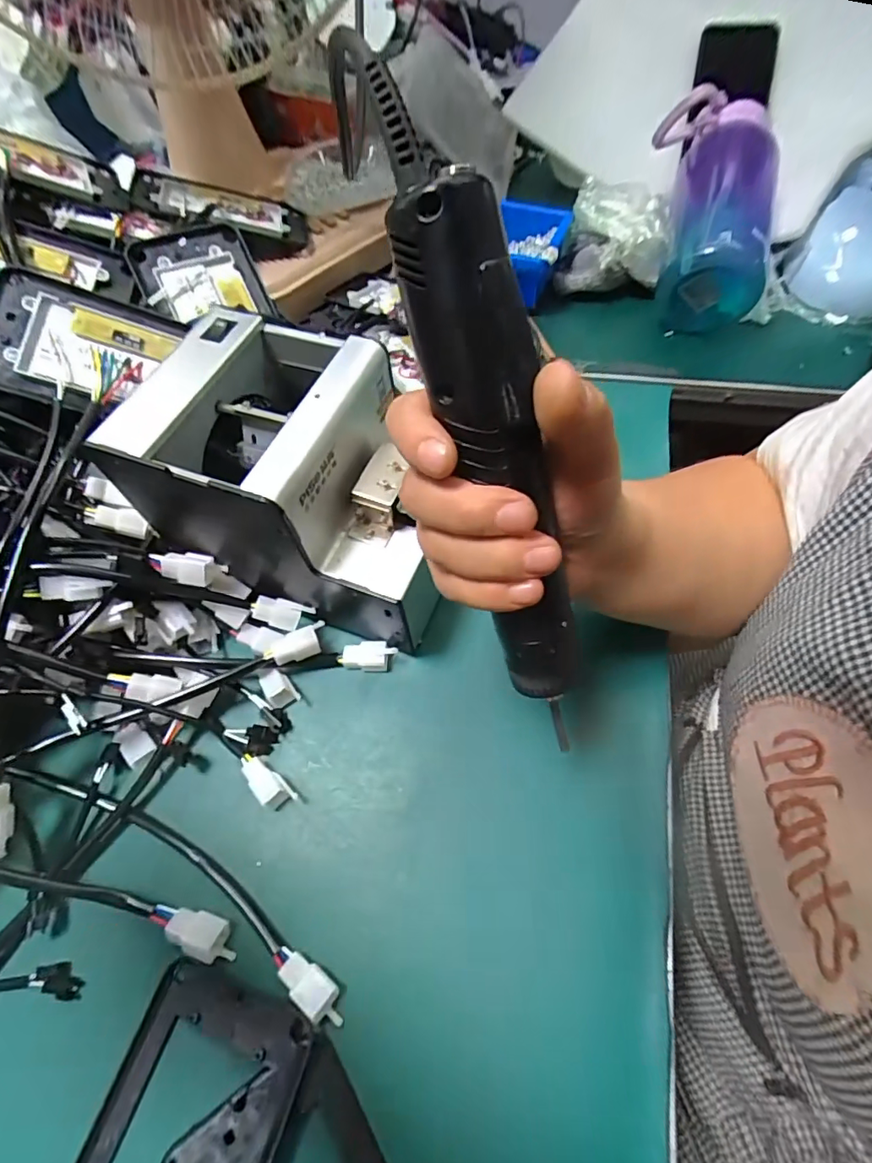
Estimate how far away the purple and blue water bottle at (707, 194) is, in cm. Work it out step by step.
Edges: (710, 83), (724, 326)
True span ≈ 22.0 cm
Span in pixels = √((724 - 710)² + (326 - 83)²) = 243 px
Focal length ≈ 520 px
Depth = focal length × true span / span in pixels = 520 × 22.0 / 243 = 47.1 cm
